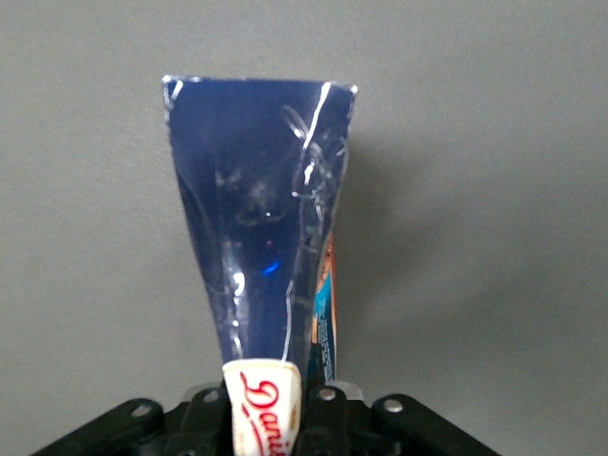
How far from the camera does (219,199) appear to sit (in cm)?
9.2

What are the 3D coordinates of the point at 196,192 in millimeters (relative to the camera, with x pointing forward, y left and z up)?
(92, 25, 8)

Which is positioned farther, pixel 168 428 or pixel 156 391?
pixel 156 391

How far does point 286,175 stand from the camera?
0.09 m

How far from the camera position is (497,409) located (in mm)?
273

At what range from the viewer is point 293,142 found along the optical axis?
9.2cm

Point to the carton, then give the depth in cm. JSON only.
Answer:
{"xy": [260, 247], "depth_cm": 9.4}

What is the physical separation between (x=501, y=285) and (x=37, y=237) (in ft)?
1.01

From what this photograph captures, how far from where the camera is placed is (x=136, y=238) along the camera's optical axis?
0.26 meters

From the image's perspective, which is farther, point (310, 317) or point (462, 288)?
point (462, 288)

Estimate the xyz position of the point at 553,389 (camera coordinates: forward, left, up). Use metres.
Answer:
(0.267, -0.170, -0.110)

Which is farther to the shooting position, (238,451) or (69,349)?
(69,349)

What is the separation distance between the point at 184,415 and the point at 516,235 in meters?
0.22

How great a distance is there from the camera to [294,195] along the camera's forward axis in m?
0.09

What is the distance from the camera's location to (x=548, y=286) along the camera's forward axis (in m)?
0.25

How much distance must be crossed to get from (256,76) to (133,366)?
21.4 cm

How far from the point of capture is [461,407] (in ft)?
0.90

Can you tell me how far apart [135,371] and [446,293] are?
0.727 ft
